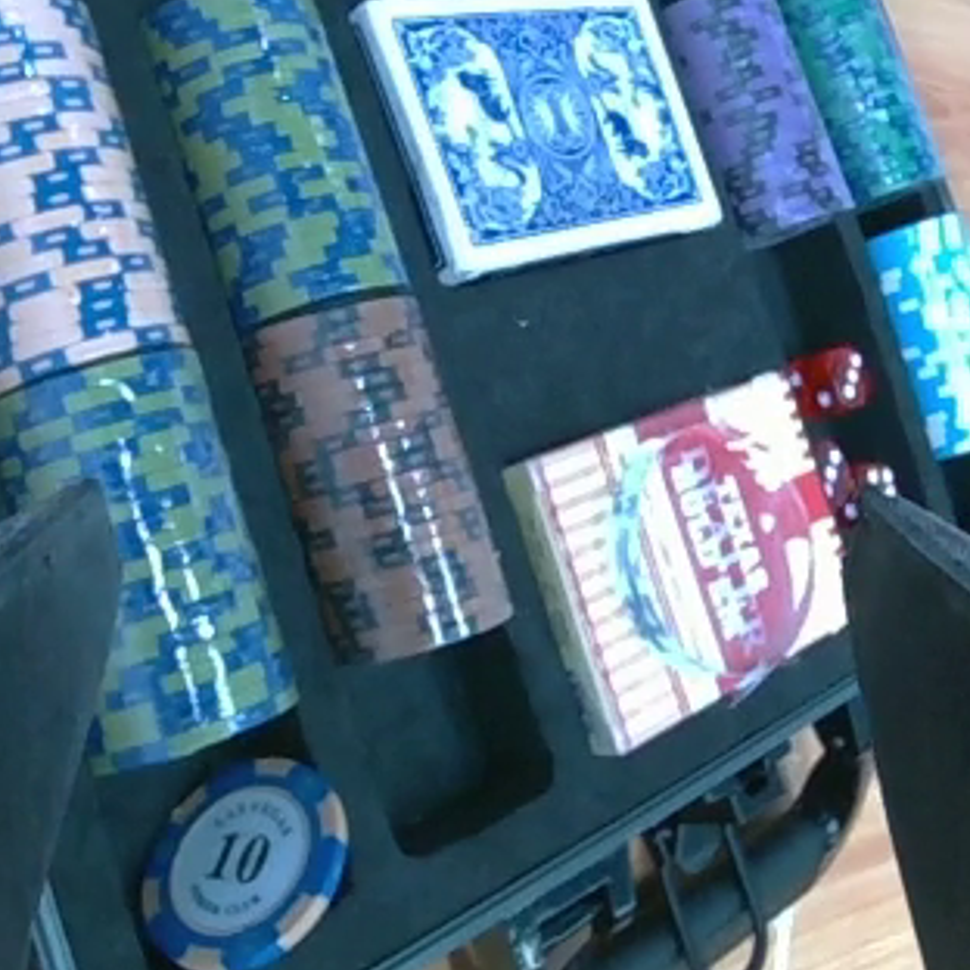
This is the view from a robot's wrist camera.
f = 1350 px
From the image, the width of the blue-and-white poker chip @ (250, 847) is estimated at 3.9cm.
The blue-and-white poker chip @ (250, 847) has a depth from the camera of 23.7cm.
